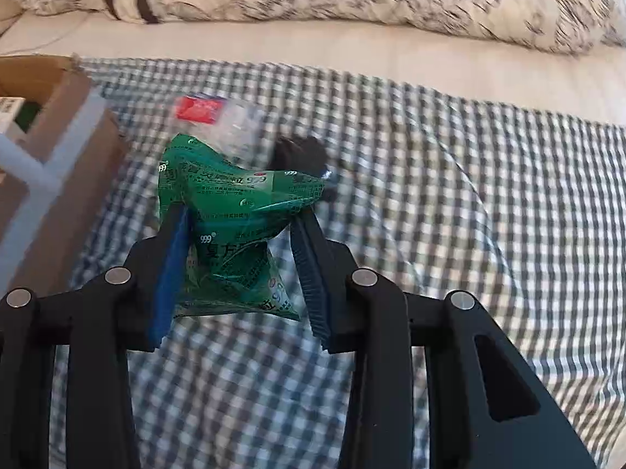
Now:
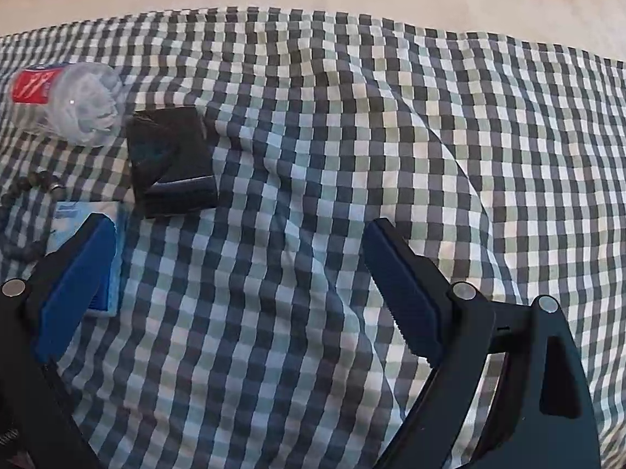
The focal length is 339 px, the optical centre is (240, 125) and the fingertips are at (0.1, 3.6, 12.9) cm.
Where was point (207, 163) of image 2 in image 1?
[324, 174]
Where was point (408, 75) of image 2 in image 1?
[446, 129]
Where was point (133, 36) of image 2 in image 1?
[259, 81]
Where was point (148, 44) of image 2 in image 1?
[272, 89]
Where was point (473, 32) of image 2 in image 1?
[490, 102]
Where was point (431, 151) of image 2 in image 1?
[456, 176]
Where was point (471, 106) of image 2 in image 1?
[483, 150]
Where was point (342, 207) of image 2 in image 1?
[404, 204]
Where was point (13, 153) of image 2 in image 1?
[157, 156]
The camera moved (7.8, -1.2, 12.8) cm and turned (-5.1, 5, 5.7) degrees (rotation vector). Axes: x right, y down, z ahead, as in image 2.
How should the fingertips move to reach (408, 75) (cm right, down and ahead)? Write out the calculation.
Match in image 1: (446, 129)
Lens distortion: too large to triangulate
Estimated depth ≈ 21.5 cm
Right of the camera ≈ 11.8 cm
Down from the camera ≈ -3.5 cm
Offset = (right, down, depth) - fingertips = (11.8, -3.5, 21.5) - (0.1, 3.6, 12.9) = (11.7, -7.1, 8.6) cm
Between the fingers? no
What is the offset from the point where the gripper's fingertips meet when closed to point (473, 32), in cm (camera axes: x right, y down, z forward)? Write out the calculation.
Match in image 1: (490, 102)
Lens distortion: too large to triangulate
Estimated depth ≈ 21.7 cm
Right of the camera ≈ 18.6 cm
Down from the camera ≈ -7.4 cm
Offset = (right, down, depth) - fingertips = (18.6, -7.4, 21.7) - (0.1, 3.6, 12.9) = (18.5, -11.0, 8.8) cm
Between the fingers? no
